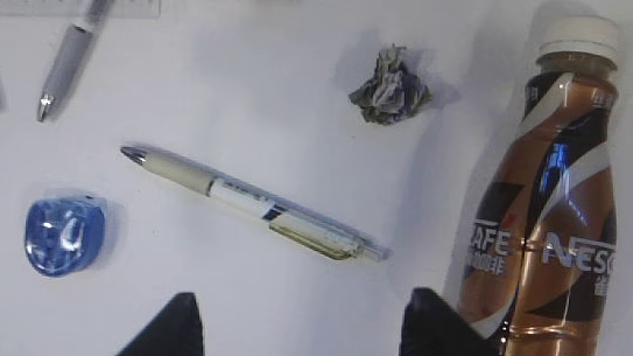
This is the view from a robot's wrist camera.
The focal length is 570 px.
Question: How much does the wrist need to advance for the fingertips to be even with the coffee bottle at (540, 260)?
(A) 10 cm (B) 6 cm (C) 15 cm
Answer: A

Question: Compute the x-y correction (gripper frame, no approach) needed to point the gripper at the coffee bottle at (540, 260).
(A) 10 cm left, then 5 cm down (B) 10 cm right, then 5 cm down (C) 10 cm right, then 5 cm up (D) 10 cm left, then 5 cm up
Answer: B

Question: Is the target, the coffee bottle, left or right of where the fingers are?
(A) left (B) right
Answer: B

